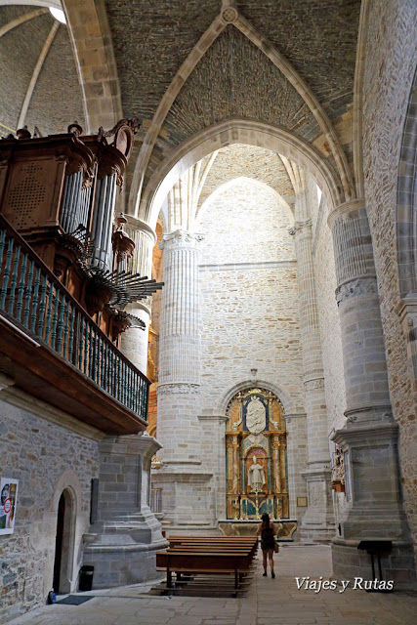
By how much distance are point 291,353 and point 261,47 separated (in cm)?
1082

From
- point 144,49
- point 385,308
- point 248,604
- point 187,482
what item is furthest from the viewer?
point 187,482

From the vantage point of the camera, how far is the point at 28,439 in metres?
6.85

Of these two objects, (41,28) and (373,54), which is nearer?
(373,54)

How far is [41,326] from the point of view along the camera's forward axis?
20.1ft

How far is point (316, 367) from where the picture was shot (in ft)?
60.5

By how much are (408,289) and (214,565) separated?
518 centimetres

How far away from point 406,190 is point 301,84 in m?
5.45

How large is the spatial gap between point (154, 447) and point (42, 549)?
12.2ft

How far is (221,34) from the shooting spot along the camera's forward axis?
12789mm

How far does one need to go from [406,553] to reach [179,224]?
1492 centimetres

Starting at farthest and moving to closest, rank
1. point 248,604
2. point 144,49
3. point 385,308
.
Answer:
point 144,49
point 385,308
point 248,604

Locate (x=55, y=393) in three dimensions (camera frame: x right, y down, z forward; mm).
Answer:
(-1922, 1010, 6680)

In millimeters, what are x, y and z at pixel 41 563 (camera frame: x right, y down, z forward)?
(-2218, 3340, 7078)

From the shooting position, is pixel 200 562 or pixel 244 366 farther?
pixel 244 366

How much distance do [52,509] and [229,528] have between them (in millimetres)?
10867

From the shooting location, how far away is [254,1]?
1229 centimetres

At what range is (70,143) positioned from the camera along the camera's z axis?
8727 millimetres

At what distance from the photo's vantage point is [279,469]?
1838 centimetres

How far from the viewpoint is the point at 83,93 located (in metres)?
13.0

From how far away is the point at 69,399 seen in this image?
7.04 m

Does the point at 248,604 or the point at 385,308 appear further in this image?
the point at 385,308

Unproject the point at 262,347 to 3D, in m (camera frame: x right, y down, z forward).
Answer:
(2.03, 1.31, 20.12)
